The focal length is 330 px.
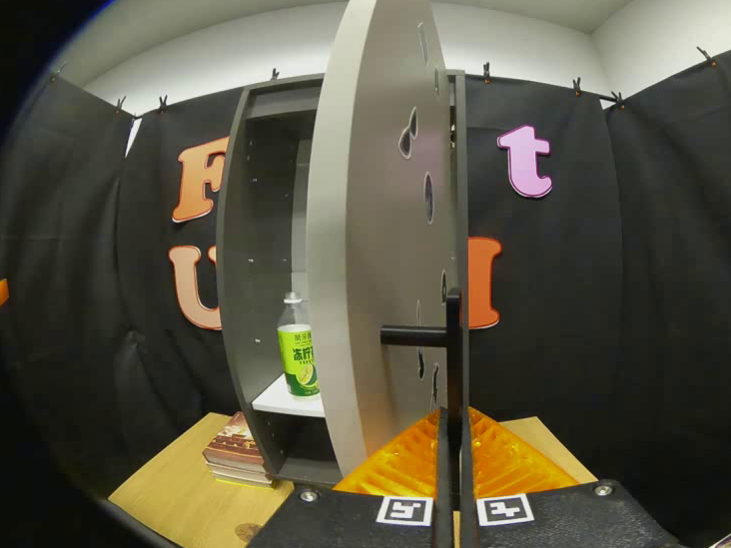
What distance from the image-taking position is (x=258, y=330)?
0.534 m

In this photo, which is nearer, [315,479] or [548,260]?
[315,479]

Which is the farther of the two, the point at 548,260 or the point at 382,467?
the point at 548,260

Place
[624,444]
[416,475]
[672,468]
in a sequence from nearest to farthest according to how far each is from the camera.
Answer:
[416,475] < [672,468] < [624,444]

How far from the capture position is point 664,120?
569mm

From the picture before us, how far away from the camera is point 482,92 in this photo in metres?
0.866

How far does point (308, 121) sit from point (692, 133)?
41.33 inches

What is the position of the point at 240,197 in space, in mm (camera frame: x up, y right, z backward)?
(134, -208, -476)

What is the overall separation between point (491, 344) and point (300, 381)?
0.639 metres

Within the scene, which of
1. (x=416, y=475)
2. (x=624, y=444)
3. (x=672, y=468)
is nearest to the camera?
(x=416, y=475)

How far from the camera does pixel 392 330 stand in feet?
0.455

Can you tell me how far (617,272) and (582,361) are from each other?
380mm

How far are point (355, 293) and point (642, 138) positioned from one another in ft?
4.014

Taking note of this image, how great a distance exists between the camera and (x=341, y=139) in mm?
103

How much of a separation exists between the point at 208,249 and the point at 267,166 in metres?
0.523

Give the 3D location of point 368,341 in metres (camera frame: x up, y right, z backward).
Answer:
(-0.030, 0.001, -0.124)

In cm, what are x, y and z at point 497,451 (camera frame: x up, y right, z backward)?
(-7.2, 4.1, -8.9)

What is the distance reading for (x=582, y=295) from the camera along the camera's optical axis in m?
0.853

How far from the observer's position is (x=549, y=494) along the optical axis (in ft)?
0.175

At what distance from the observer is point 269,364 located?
1.813 ft

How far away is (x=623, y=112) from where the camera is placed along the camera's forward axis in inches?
30.05

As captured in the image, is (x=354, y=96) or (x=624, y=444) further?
(x=624, y=444)

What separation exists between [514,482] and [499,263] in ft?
2.914
